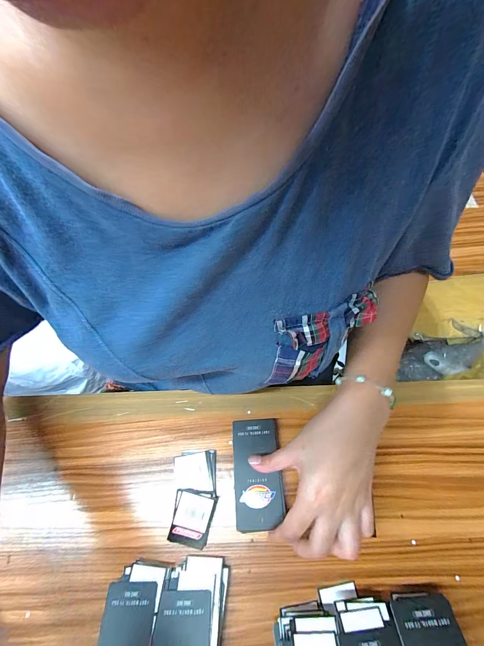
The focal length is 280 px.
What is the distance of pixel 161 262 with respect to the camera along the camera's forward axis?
0.175m

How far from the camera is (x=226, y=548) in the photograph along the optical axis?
0.271m

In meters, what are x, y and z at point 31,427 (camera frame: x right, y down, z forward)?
(-0.255, 0.128, 0.330)

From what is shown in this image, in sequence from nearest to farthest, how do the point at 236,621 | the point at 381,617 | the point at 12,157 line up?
1. the point at 12,157
2. the point at 381,617
3. the point at 236,621

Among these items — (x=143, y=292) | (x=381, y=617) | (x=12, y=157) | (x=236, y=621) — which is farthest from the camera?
(x=236, y=621)

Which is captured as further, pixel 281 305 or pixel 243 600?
pixel 243 600

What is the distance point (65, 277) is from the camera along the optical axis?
0.590 feet

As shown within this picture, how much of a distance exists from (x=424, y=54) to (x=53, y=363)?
0.995 m

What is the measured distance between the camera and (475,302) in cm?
39.1

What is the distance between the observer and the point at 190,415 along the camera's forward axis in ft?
1.108

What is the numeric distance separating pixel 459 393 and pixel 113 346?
396mm

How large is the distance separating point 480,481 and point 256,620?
27.5cm

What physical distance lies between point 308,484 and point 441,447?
0.197 meters

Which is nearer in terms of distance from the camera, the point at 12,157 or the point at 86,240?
the point at 12,157

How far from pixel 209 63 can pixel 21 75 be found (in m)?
0.077

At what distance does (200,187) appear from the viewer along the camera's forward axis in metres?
0.152

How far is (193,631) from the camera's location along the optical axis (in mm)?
229

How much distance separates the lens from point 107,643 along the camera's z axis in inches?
8.96

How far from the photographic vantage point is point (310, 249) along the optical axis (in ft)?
0.565

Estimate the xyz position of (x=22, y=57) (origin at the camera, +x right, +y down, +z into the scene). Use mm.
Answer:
(-88, -105, 118)

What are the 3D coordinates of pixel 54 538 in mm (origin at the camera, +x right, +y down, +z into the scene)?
(-198, 227, 280)

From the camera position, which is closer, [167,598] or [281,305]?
[281,305]

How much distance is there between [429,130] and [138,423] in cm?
36.5
